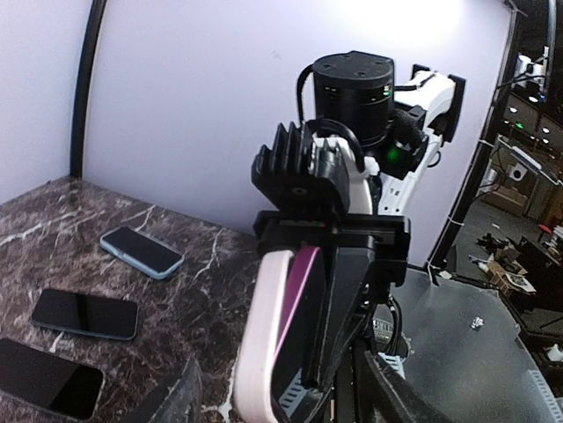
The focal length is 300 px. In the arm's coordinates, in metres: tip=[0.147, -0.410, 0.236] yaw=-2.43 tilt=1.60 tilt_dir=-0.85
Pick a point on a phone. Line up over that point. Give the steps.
Phone: at (62, 310)
Where the gripper would land: (281, 373)
Error right in the image ≈ -0.237 m
Error up in the image ≈ 0.174 m
Image right, in the arm's axes = (cos(yaw), sin(yaw)) = (cos(-2.43), sin(-2.43)) = (-0.757, -0.653)
Image up, in the arm's axes = (-sin(yaw), cos(yaw)) = (0.653, -0.757)
Move = error right × image right + error up × image up = -0.237 × (-0.757, -0.653) + 0.174 × (0.653, -0.757) = (0.293, 0.023) m
Target = tip + move = (0.147, -0.410) + (0.293, 0.023) = (0.440, -0.387) m
Length of the move = √(0.293² + 0.023²) = 0.294 m
Already lined up (within 0.02 m)? 0.294 ≥ 0.02, so no
